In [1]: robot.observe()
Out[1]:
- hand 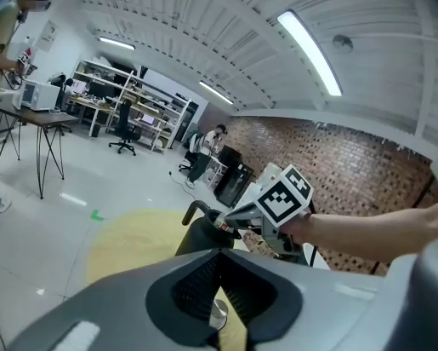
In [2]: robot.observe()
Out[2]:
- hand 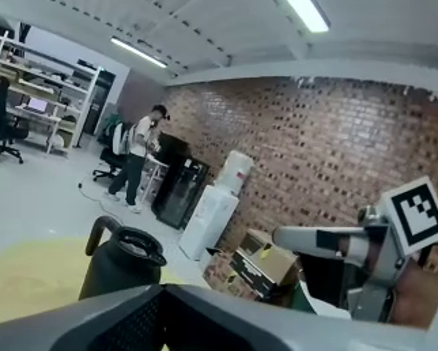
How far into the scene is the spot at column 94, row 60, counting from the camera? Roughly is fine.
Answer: 4.2 metres
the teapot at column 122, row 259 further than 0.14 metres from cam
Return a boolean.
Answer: true
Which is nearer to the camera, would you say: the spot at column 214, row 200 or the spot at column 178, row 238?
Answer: the spot at column 214, row 200
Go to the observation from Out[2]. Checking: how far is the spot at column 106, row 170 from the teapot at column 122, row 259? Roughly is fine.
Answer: 4.0 metres
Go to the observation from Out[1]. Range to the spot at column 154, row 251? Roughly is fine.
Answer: 0.3 metres
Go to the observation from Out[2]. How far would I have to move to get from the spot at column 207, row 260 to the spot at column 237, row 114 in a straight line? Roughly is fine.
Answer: 2.0 metres
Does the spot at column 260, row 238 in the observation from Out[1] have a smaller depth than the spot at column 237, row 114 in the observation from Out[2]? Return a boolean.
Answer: true
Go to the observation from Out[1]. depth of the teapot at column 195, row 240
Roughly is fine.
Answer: 0.3 metres
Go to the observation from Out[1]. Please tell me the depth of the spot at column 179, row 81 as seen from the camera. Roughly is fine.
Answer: 4.0 metres
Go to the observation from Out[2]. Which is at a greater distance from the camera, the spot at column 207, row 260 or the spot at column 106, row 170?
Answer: the spot at column 106, row 170
